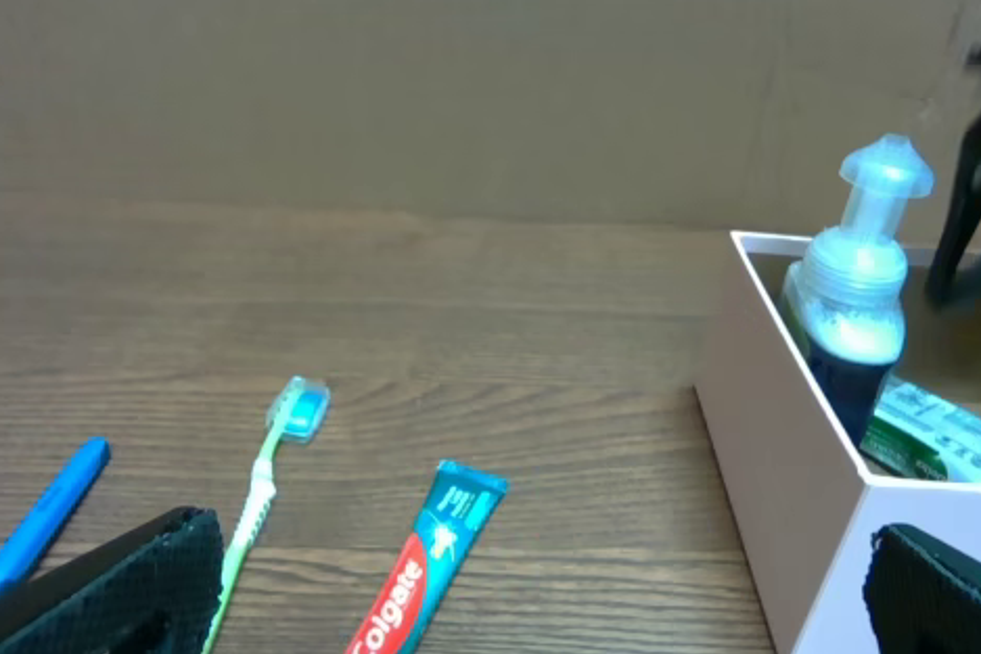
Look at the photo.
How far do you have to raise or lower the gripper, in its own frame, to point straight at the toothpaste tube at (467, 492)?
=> Down: 14.2 cm
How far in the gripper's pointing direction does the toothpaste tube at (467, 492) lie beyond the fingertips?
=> 17.5 cm
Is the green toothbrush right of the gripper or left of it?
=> Left
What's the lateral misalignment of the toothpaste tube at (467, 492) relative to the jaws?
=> Left: 3.4 cm
